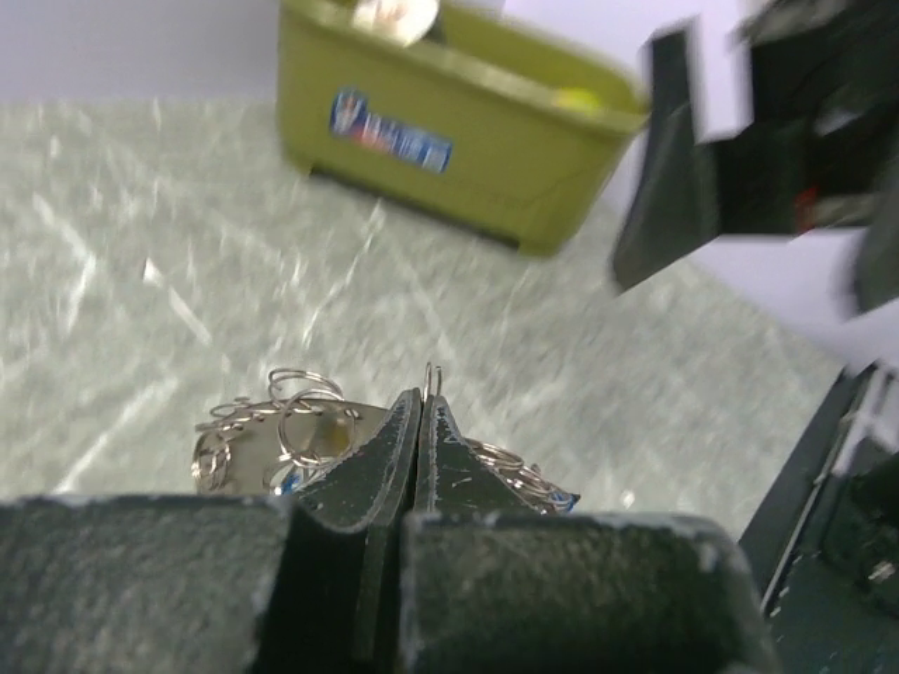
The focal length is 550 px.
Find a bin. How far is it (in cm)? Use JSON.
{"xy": [462, 153], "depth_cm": 52.2}
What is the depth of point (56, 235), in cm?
40.7
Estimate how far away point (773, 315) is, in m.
0.68
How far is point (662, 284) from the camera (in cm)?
65.1
